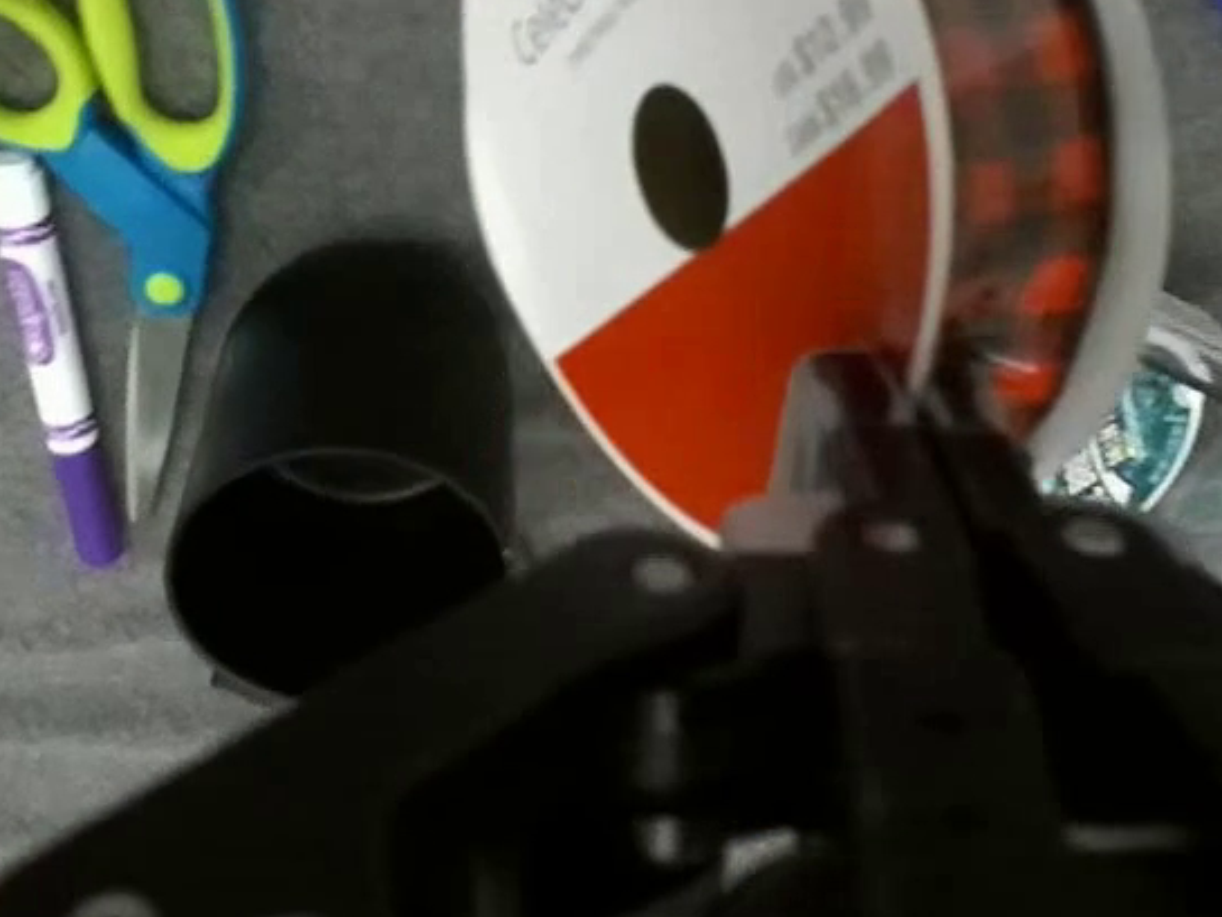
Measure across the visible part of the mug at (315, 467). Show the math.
True size ≈ 7.9 cm
Endpoints: (189, 467), (512, 467)
Size in pixels = 512 − 189 = 323 px
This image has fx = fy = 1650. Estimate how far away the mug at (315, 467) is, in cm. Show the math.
Distance from the camera = focal length × true size ÷ size in pixels = 1650 × 7.9 ÷ 323 = 40.4 cm
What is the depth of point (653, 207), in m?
0.199
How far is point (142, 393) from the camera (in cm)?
48.0
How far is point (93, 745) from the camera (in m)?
0.568
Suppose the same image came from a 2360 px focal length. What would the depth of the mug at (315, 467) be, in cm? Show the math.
Distance from the camera = focal length × true size ÷ size in pixels = 2360 × 7.9 ÷ 323 = 57.7 cm
